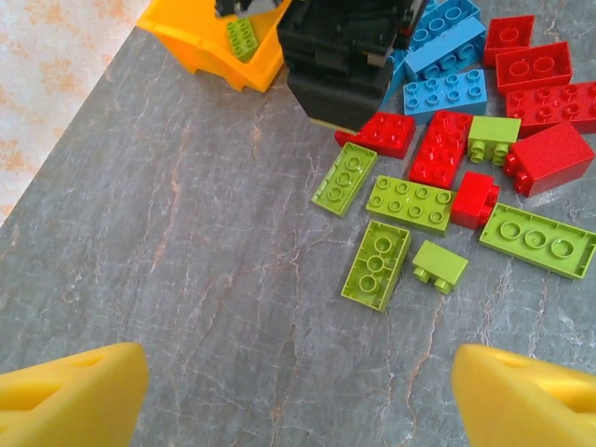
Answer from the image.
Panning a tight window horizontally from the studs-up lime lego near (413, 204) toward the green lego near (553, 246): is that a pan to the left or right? right
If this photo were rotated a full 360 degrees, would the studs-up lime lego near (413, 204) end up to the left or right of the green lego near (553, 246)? left
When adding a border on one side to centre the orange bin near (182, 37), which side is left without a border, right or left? right
